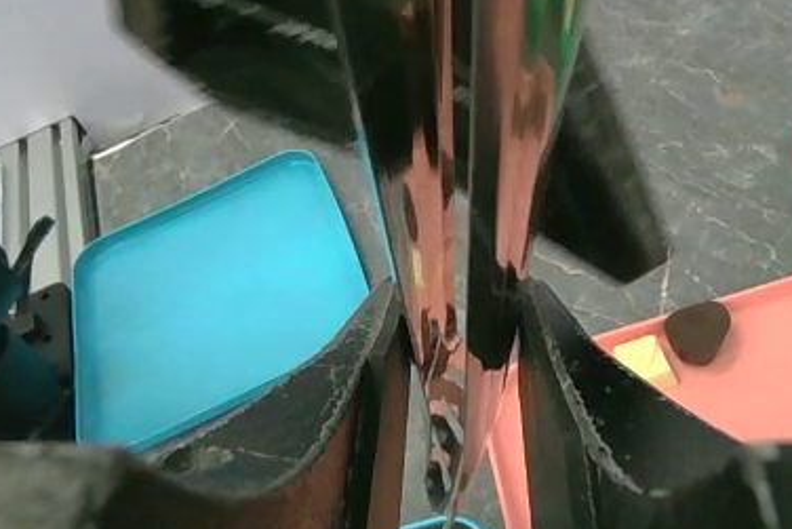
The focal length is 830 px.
Camera view: the smooth pink tray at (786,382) left or right of the gripper? Use a full sentence.
To reach the smooth pink tray, the hand has to go right.

In the left-right direction, how far is the blue lid at (211,298) from the fingers? No need to be exact. Use a full sentence.
Relative to the jaws, the side-to-side position of the blue lid at (211,298) is 7 in to the left.

What is the depth gap between the gripper fingertips and the smooth pink tray, along the approach direction only? No need to be exact. Use a full sentence.
The approach-axis offset between the TCP and the smooth pink tray is 4 in.

how far in front of the tool tip is the blue lid at (211,298), along the approach
No need to be exact. Use a full sentence.
The along-axis distance from the fingertips to the blue lid at (211,298) works out to 8 in.

